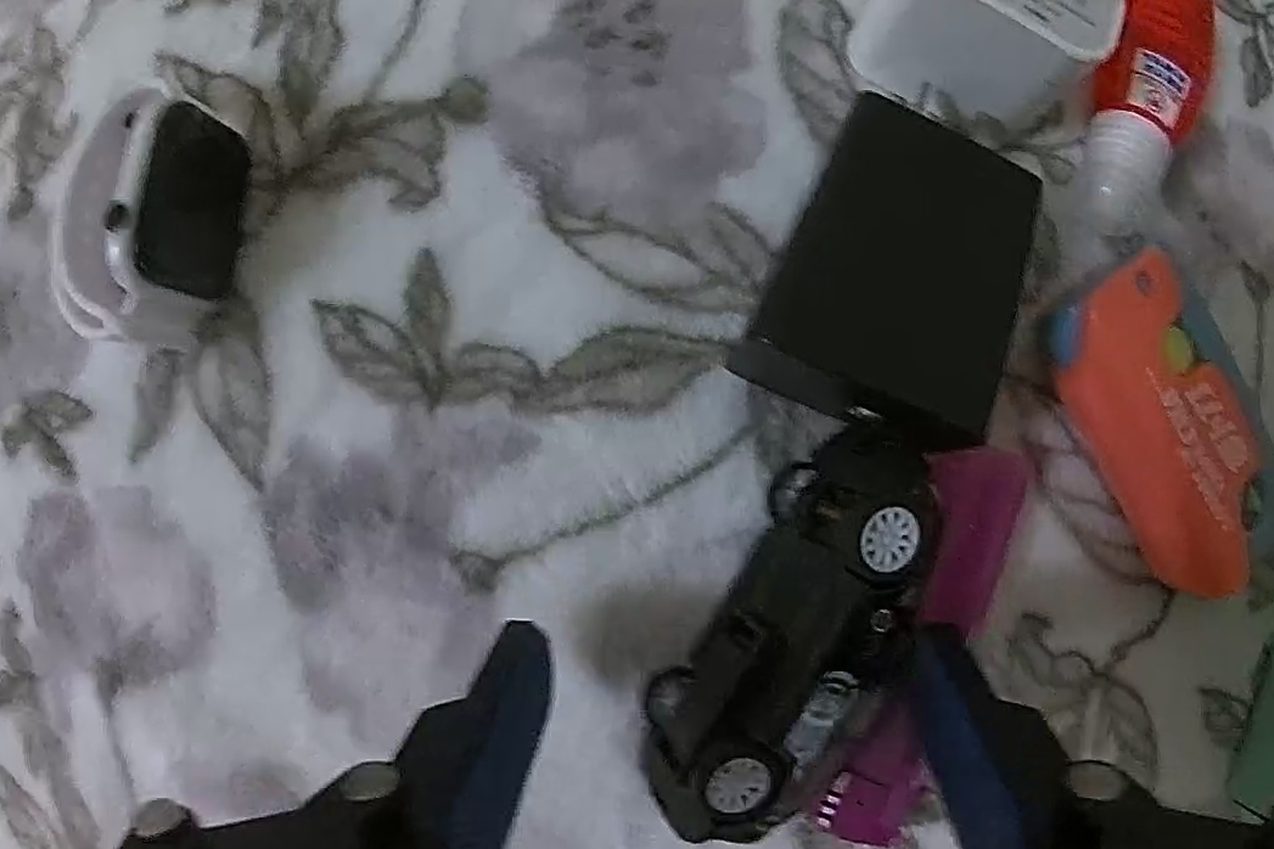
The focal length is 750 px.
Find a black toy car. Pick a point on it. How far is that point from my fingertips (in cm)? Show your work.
Where the fingertips would meet: pixel (722, 640), depth ~ 13.1 cm
Black toy car: pixel (803, 640), depth ~ 10.8 cm
Ahead = object depth - fingertip depth = 10.8 - 13.1 = -2.3 cm
Right of the fingertips ~ 1.2 cm
Down from the fingertips ~ -0.6 cm
Straight-line distance = sqrt(ahead**2 + right**2 + down**2) = sqrt((-2.3)**2 + 1.2**2 + (-0.6)**2) = 2.7 cm
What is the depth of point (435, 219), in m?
0.133
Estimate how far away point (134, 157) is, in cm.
9.7
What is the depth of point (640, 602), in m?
0.135
